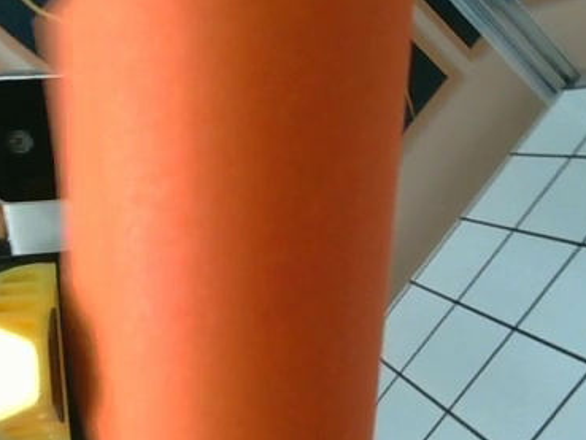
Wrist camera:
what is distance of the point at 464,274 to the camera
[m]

It's 0.729 m away.

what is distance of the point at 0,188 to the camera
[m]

It's 0.210 m away.

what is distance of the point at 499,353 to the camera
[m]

It's 0.602 m away.

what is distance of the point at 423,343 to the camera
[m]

It's 0.698 m away.

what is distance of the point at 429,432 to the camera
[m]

It's 0.600 m away.

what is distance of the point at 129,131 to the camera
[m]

It's 0.046 m away.

